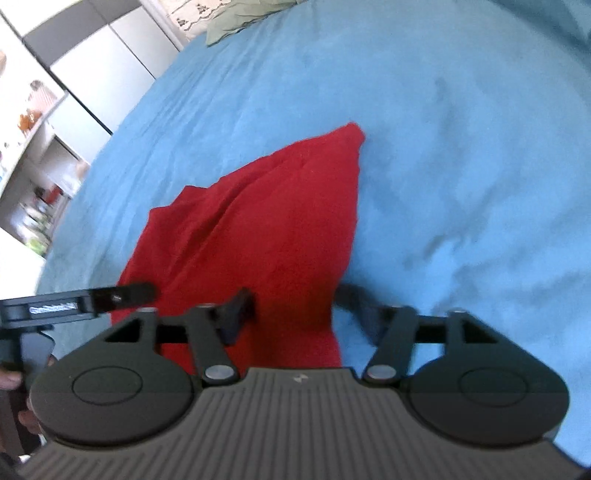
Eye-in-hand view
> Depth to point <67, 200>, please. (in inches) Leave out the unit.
38.9
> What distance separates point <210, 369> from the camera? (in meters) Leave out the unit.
0.059
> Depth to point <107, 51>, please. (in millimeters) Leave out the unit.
882
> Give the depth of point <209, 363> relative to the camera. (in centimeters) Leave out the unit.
6.2
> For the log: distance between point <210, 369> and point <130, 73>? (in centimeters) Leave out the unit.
159.9
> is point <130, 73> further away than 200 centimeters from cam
No
